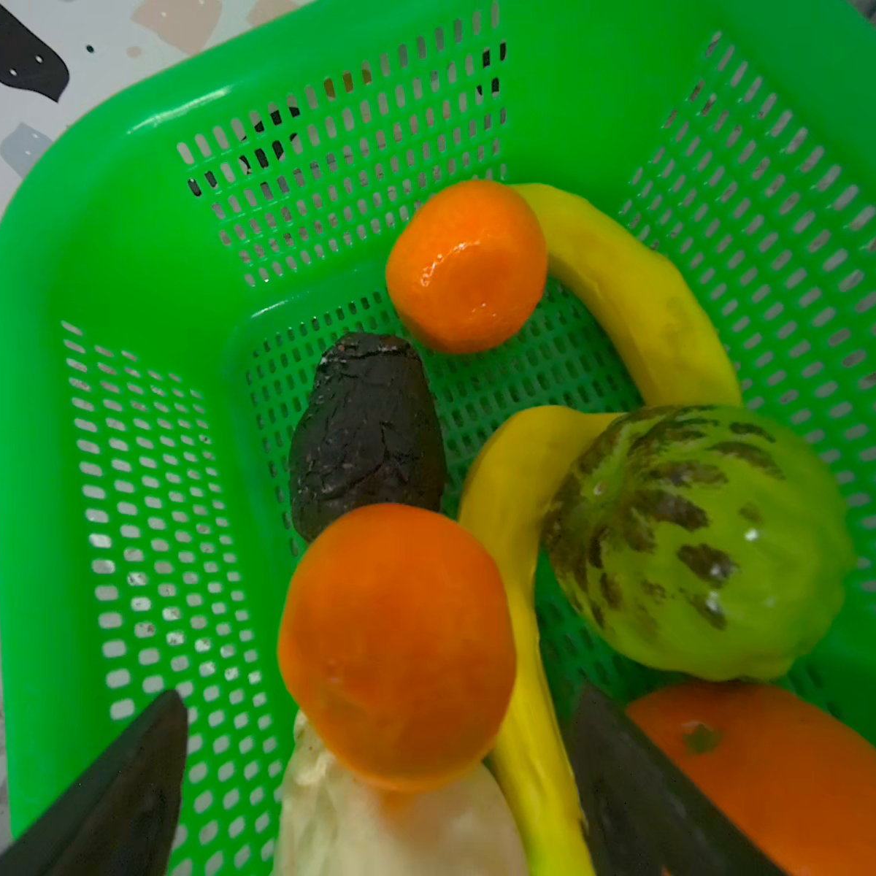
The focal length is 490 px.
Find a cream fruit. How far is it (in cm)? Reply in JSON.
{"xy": [396, 827], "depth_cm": 11.9}
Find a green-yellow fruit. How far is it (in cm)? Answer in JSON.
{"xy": [699, 547], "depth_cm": 11.6}
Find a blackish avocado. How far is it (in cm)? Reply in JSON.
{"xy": [365, 432], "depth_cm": 16.0}
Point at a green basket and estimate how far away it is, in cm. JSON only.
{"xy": [83, 304], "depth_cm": 17.2}
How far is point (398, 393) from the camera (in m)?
0.17
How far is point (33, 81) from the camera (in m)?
0.23
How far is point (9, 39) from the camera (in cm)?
21.4
